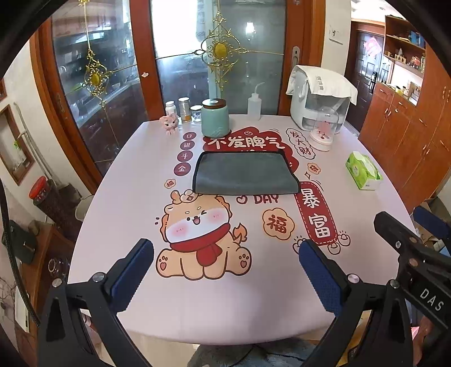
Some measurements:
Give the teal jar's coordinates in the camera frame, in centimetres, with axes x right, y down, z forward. [-3.2, -28.3, 56.9]
